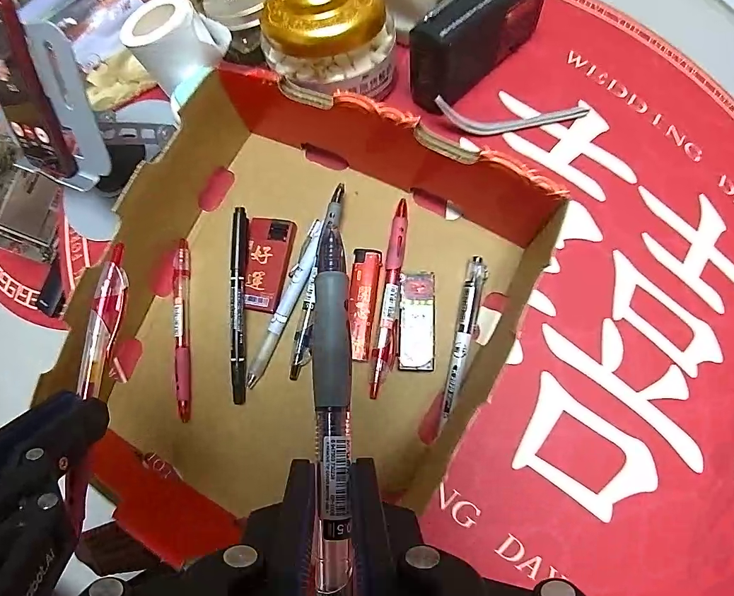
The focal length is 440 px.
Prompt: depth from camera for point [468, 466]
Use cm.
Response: Somewhere near 27.7 cm.

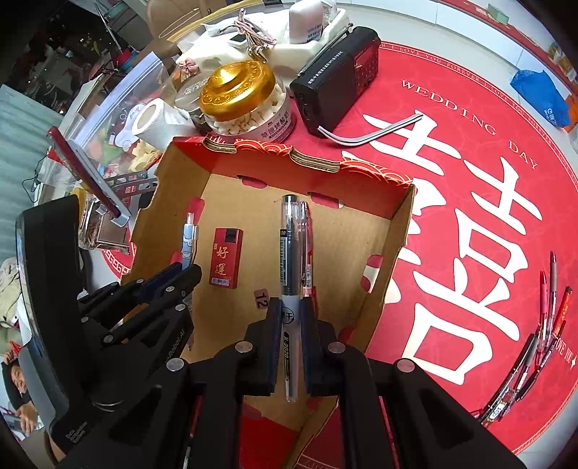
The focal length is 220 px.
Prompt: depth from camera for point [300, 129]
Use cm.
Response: Somewhere near 26.0 cm.

